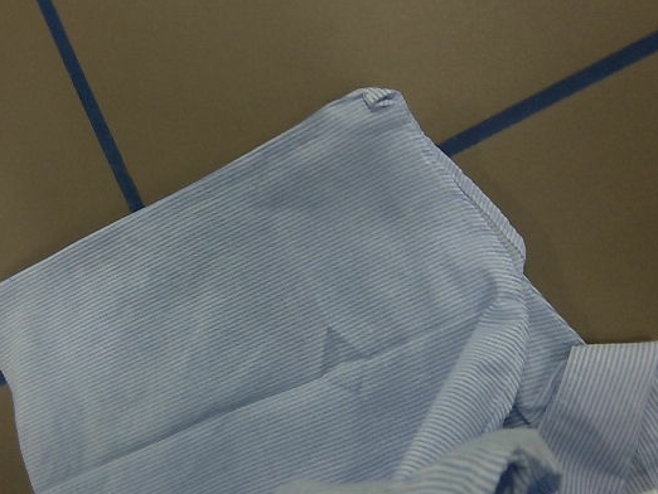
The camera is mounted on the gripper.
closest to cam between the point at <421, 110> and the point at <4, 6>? the point at <421, 110>
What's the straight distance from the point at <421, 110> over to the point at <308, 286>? roughly 120 mm
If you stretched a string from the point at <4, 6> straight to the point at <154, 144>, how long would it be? roughly 153 mm
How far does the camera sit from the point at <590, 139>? roughly 323 mm
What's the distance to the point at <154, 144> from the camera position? roughly 364 mm
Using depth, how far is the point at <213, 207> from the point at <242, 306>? roughly 63 mm
